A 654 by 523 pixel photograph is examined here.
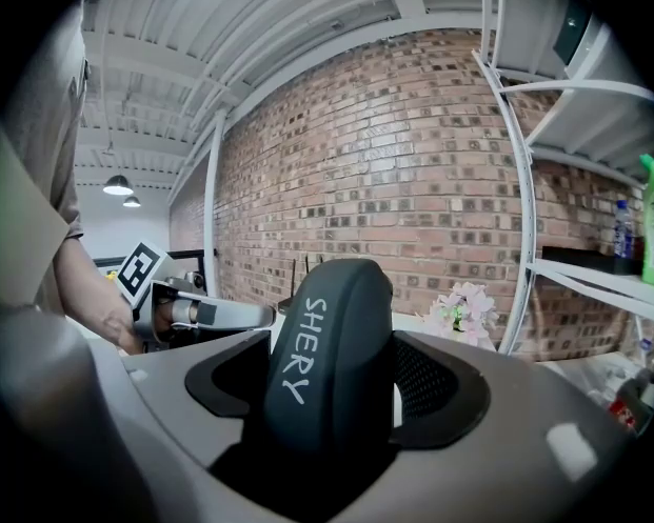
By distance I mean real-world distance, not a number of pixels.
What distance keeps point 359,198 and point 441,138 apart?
0.434m

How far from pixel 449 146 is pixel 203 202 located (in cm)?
253.8

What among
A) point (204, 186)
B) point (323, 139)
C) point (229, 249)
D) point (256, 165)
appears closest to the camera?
point (323, 139)

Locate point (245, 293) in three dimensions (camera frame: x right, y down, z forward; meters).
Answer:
(-0.690, 0.273, 1.266)

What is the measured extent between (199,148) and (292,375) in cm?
314.3

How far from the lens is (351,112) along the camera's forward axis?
0.623 m

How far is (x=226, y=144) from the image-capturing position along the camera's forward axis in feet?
4.386

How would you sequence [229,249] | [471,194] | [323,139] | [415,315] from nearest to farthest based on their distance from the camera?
[471,194]
[415,315]
[323,139]
[229,249]

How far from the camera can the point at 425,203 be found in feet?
1.729

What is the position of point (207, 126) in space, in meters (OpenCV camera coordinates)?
(-1.498, -1.665, 1.326)

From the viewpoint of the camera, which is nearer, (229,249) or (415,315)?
(415,315)

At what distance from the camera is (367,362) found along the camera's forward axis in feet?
0.270

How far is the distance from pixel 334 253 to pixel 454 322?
56.6 cm

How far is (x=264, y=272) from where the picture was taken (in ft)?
3.557

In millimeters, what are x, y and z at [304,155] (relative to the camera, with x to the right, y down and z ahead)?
(-129, -609, 802)

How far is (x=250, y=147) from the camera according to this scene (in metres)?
1.091

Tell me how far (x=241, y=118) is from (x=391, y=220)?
1.817 m

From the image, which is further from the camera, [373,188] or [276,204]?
[276,204]

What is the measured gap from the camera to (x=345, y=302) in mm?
89

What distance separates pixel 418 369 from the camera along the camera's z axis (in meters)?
0.071

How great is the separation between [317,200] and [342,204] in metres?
0.151

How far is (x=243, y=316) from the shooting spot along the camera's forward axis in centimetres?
14.4

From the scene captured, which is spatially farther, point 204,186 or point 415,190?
point 204,186
